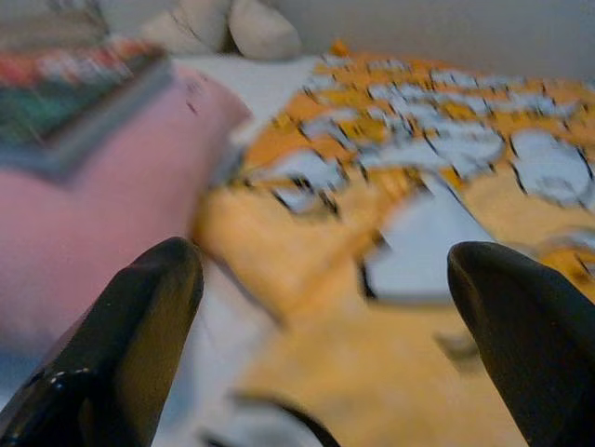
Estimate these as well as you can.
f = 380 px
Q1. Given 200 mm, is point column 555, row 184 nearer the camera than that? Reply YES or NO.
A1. NO

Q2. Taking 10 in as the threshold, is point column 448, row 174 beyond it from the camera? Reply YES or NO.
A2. YES

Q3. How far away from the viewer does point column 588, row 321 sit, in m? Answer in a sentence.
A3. The distance from the camera to point column 588, row 321 is 0.063 m.

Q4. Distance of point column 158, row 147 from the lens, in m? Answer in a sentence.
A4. From the lens, point column 158, row 147 is about 0.289 m away.

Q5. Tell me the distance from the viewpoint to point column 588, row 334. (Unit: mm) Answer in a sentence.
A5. Point column 588, row 334 has a depth from the camera of 61 mm.

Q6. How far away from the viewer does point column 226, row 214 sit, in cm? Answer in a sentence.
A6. The range from the camera to point column 226, row 214 is 31.7 cm.

